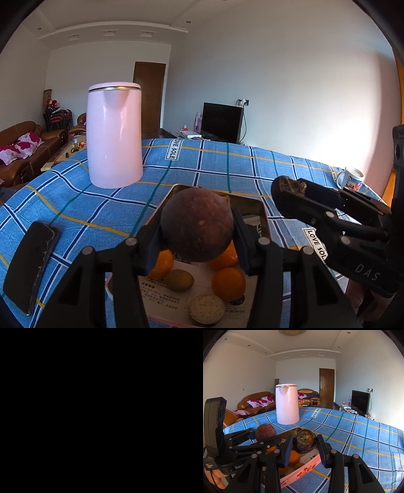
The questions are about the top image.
Input: Would you mind estimating how wide the round reddish-brown passion fruit @ <197, 224> is? Roughly is fine.
Output: 44 millimeters
Input: Give an estimate of the distance between the pink tin box @ <262, 222> and the blue checked tablecloth @ <214, 164>. Roughly is fine.
Output: 241 millimeters
Input: Which one is deeper in the image, the tall pink kettle @ <114, 135> or the round reddish-brown passion fruit @ <197, 224>?
Output: the tall pink kettle
Input: Given the blue checked tablecloth @ <214, 164> and the kiwi @ <179, 280>, return the one closer to the camera.
Output: the kiwi
